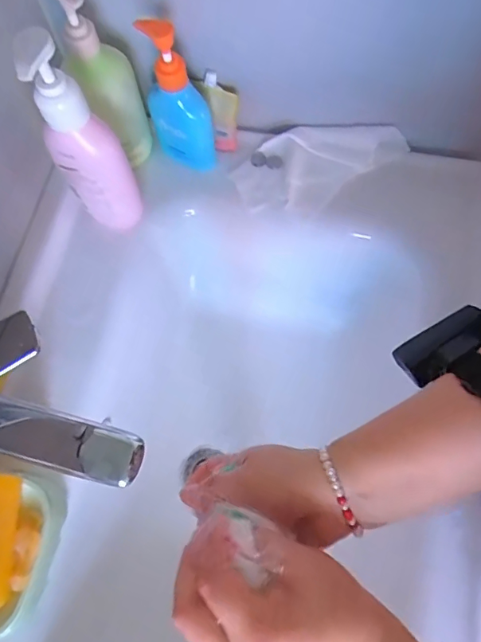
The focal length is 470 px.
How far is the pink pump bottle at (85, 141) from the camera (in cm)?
43.5
